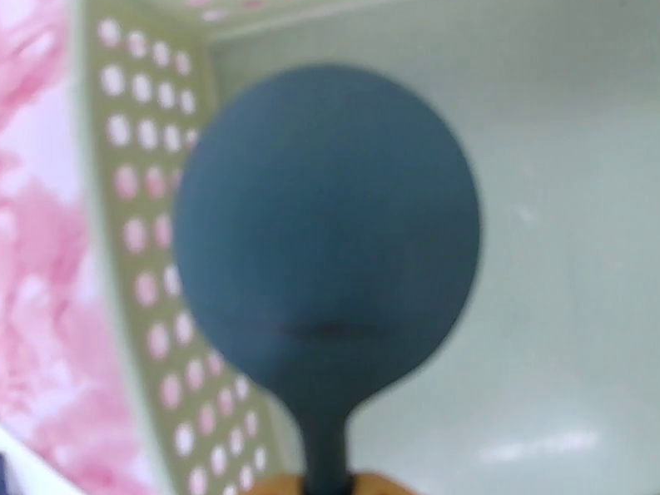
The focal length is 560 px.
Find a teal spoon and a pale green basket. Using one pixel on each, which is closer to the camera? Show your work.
Teal spoon: at (328, 233), depth ≈ 6.7 cm
Pale green basket: at (632, 402), depth ≈ 19.0 cm
Depths: 6.7 < 19.0
Answer: teal spoon
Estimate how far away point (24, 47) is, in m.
0.225
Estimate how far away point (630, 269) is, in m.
0.188
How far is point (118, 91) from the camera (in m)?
0.147
